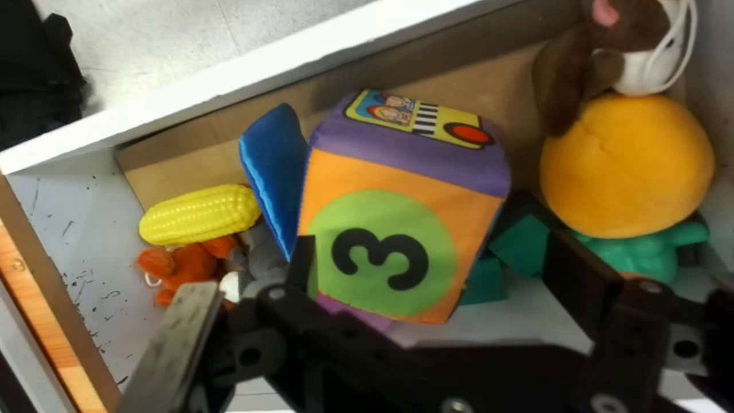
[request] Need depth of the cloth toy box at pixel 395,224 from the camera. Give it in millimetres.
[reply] roughly 170mm
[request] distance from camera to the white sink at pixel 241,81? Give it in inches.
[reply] roughly 7.0in
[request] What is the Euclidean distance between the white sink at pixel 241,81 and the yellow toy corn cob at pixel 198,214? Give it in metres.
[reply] roughly 0.112m
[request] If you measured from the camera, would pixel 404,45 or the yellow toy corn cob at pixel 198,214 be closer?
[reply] pixel 404,45
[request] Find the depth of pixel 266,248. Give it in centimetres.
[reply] roughly 26.2cm
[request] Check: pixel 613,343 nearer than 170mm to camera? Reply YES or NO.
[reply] YES
